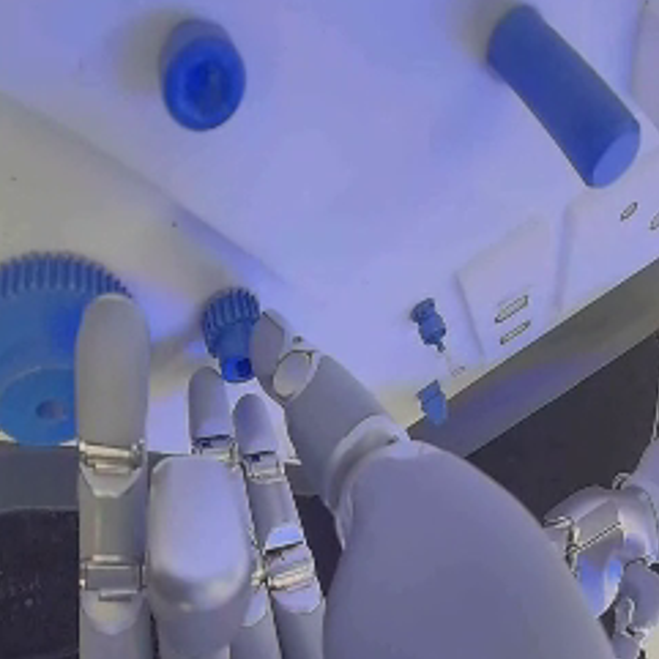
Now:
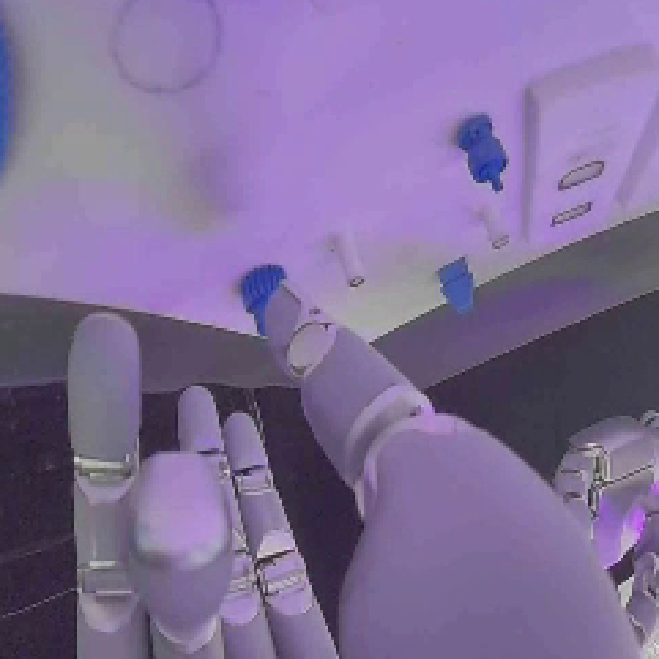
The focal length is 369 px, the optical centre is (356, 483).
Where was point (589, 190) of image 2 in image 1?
[522, 315]
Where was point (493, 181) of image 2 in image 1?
[437, 344]
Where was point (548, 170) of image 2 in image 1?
[483, 316]
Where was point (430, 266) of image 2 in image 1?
[410, 391]
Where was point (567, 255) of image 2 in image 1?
[524, 356]
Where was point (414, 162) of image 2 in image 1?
[382, 338]
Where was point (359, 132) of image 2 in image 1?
[341, 332]
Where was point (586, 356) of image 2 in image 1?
[569, 428]
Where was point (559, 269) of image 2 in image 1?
[521, 367]
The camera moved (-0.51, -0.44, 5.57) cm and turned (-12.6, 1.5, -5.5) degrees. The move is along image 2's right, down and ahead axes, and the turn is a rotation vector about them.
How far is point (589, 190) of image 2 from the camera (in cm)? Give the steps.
In image 1: (522, 315)
Lens distortion: too large to triangulate
Estimated depth ≈ 14.5 cm
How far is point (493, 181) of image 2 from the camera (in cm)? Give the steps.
In image 1: (437, 344)
Lens distortion: too large to triangulate
Estimated depth ≈ 11.0 cm
